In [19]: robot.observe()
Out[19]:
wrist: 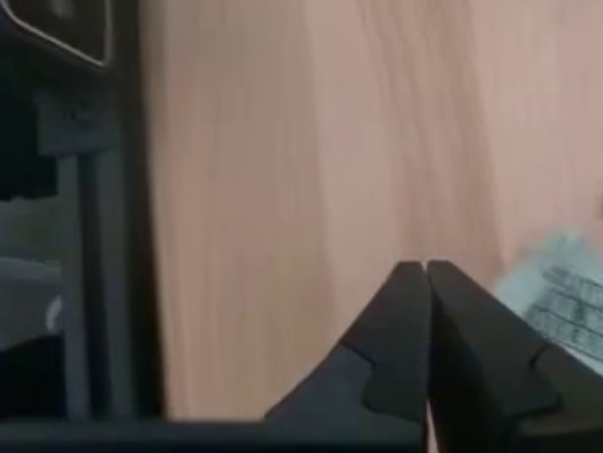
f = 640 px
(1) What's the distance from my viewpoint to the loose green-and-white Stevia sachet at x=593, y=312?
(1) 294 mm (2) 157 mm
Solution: 2
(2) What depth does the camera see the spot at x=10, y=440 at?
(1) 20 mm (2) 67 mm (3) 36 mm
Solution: 3
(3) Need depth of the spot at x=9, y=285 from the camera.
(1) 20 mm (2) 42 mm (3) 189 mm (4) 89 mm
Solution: 3
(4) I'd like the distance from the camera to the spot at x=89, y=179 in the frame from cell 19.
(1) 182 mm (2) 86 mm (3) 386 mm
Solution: 1
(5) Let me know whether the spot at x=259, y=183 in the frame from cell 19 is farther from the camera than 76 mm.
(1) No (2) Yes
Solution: 2
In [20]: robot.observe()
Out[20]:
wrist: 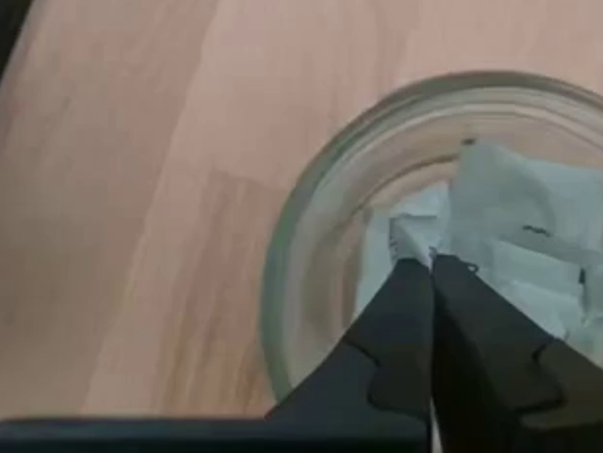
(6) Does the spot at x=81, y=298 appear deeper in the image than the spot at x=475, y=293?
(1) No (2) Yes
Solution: 2
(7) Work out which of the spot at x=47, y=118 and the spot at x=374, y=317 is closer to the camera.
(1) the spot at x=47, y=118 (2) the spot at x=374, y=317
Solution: 2
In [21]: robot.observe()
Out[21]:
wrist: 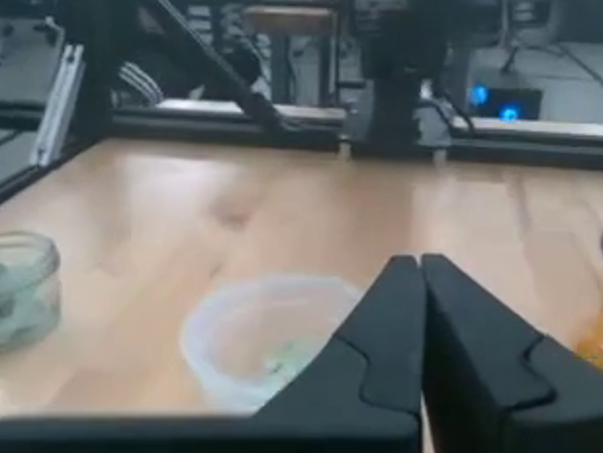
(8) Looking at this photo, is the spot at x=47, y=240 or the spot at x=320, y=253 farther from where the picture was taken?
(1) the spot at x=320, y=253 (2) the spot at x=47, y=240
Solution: 1
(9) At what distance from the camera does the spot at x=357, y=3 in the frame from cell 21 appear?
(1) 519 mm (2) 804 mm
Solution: 1
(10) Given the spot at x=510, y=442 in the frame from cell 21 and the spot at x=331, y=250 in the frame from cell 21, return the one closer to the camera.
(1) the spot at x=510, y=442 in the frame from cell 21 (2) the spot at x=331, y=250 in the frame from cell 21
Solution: 1
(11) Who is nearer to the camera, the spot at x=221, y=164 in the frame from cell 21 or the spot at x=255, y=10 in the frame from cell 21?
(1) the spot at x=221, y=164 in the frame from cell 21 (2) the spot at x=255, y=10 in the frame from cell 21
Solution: 1
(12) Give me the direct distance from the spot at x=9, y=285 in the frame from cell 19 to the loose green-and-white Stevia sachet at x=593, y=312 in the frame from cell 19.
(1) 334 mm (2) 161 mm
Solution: 2
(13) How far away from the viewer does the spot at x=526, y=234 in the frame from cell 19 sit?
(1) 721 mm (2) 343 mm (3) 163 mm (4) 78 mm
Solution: 3
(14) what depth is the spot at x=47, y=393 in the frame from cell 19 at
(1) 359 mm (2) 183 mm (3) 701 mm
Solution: 2
